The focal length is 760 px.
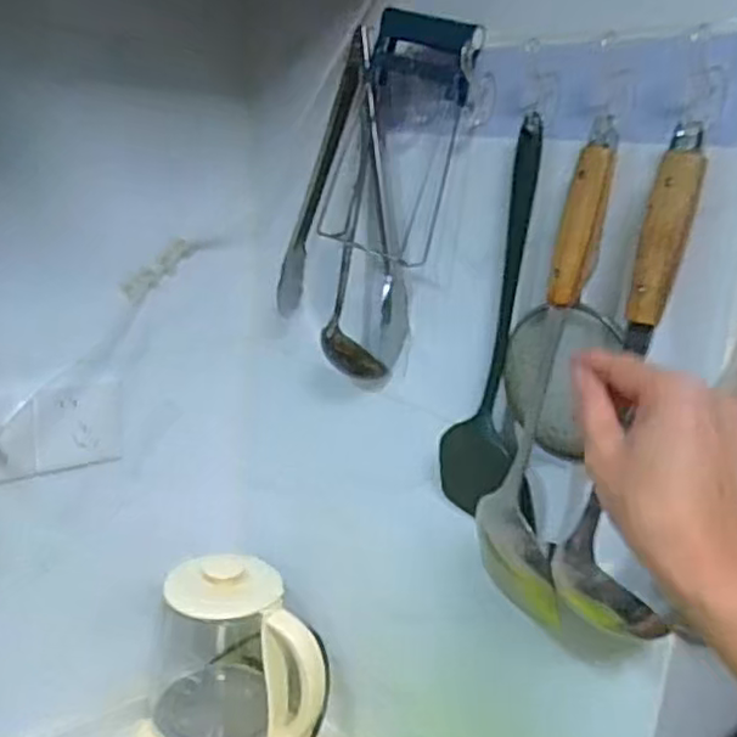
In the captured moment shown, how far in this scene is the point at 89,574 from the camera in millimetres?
818

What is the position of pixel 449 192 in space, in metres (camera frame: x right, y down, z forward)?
(0.066, -0.143, 0.620)

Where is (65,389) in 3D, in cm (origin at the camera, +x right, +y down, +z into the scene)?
(-29.0, 2.0, 72.9)

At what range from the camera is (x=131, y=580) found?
845mm

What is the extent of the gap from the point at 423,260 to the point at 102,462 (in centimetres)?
39.8

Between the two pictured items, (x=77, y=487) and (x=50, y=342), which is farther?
(x=77, y=487)

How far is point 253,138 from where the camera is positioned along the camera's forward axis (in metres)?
0.792

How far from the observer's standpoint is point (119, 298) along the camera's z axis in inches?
29.55

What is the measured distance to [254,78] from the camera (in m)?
0.771

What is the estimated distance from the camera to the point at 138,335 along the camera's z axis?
30.55 inches

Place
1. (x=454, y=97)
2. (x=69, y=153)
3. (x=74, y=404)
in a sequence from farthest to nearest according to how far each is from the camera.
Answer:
1. (x=74, y=404)
2. (x=69, y=153)
3. (x=454, y=97)

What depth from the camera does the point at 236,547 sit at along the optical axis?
0.898 metres

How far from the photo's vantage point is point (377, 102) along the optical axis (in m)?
0.632

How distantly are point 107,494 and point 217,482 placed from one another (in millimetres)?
124

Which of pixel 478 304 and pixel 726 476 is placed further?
pixel 478 304

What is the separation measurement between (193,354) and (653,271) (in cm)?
51.5

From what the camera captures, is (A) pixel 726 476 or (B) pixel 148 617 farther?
(B) pixel 148 617

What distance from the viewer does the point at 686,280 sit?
1.575 ft

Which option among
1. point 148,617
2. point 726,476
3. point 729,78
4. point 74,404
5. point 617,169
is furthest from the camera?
point 148,617

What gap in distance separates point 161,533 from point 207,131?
434 mm

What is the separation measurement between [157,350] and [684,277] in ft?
1.723

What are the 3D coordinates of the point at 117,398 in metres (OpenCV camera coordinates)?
(-0.255, 0.030, 0.776)

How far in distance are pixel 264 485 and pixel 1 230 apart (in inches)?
16.13
